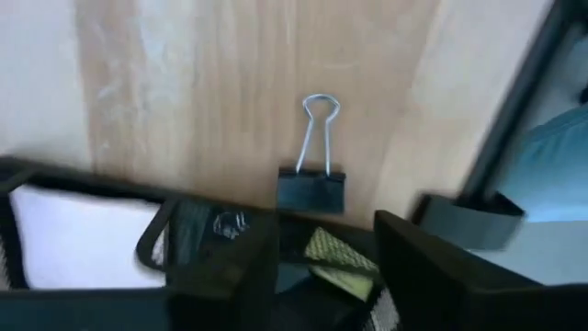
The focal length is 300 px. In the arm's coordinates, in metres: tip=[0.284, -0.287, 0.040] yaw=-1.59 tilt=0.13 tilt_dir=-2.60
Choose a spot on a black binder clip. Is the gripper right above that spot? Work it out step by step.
Black binder clip: pixel (310, 188)
Going straight down, the gripper lands at: (313, 177)
Gap right in the picture ≈ -0.001 m
Gap up in the picture ≈ -0.006 m
Picture right, in the arm's axes = (cos(yaw), sin(yaw)) = (cos(-1.59), sin(-1.59)) = (-0.019, -1.000)
Picture up, in the arm's axes = (-sin(yaw), cos(yaw)) = (1.000, -0.019)
Move = gap right × picture right + gap up × picture up = -0.001 × (-0.019, -1.000) + (-0.006) × (1.000, -0.019) = (-0.006, 0.001) m
New position = tip + move = (0.284, -0.287) + (-0.006, 0.001) = (0.278, -0.286) m
Distance to move = √((-0.006)² + 0.001²) = 0.006 m
Lined up (within 0.02 m)? 0.006 < 0.02, so yes
